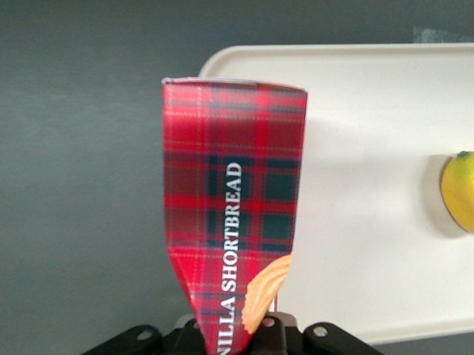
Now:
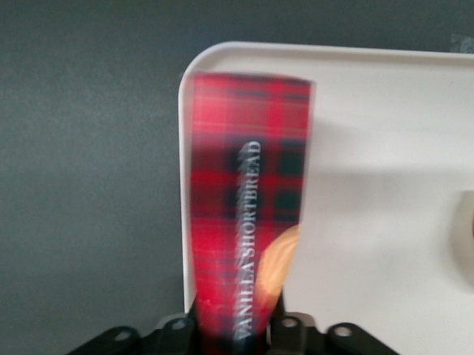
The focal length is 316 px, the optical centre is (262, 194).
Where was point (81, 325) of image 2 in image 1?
[131, 280]
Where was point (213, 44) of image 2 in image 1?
[220, 48]
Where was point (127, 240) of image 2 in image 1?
[162, 210]
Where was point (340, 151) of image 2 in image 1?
[328, 128]
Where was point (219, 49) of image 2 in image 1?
[226, 53]
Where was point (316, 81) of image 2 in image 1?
[305, 73]
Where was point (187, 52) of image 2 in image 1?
[200, 56]
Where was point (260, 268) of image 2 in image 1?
moved
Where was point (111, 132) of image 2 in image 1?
[144, 125]
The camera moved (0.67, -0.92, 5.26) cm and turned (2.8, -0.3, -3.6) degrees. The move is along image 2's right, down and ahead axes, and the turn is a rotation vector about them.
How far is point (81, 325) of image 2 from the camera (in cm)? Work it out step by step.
Match in image 1: (131, 280)
Lens distortion: small
With the camera's turn undone = (131, 280) rotated by (-2.8, 0.3, 3.6) degrees = (125, 288)
Shift in x = 125 − 81 = 44 px
Pixels from centre = 125 − 262 = -137 px
Depth = (focal length × move right − pixels from centre × move ahead) ÷ shift = (316 × 0.67 − (-137) × 5.26) ÷ 44 = (211.72 − (-720.62)) ÷ 44 = 932.34 ÷ 44 = 21.2 cm
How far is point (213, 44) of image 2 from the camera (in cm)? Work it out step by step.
Match in image 1: (220, 48)
Lens distortion: small
With the camera's turn undone = (220, 48) rotated by (-2.8, 0.3, 3.6) degrees = (231, 64)
Shift in y = 64 − 44 = 20 px
Pixels from centre = 64 − 194 = -130 px
Depth = (focal length × move down − pixels from centre × move ahead) ÷ shift = (316 × (-0.92) − (-130) × 5.26) ÷ 20 = (-290.72 − (-683.8)) ÷ 20 = 393.08 ÷ 20 = 19.7 cm
